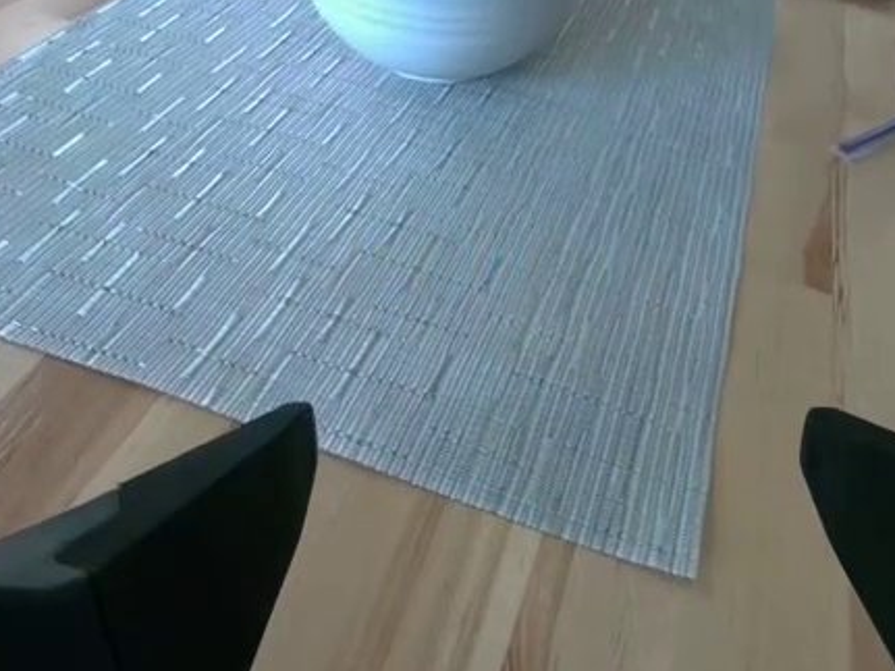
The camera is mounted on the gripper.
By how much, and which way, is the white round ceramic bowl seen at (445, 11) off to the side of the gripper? 40 mm to the left
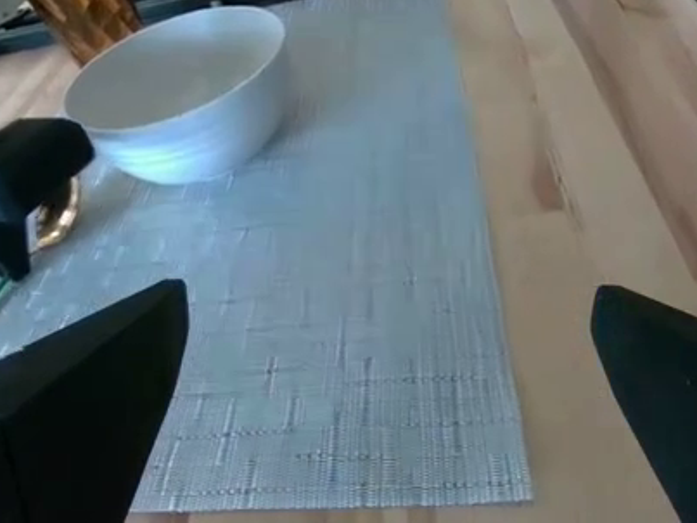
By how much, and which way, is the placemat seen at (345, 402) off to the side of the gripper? 14 mm to the left
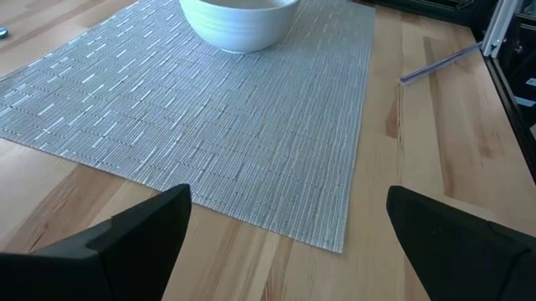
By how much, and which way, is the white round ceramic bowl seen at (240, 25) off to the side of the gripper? 43 mm to the left
